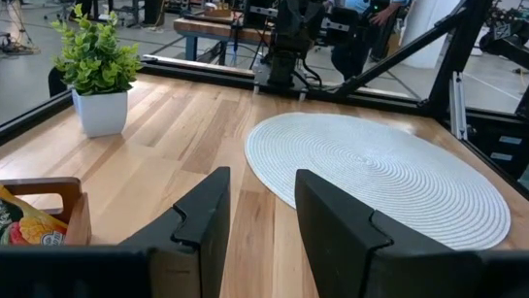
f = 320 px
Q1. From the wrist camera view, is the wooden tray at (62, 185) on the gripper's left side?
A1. yes

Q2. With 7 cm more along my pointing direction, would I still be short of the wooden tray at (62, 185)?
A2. yes

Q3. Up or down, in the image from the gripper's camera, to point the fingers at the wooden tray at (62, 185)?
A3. Down, as the camera sees it.

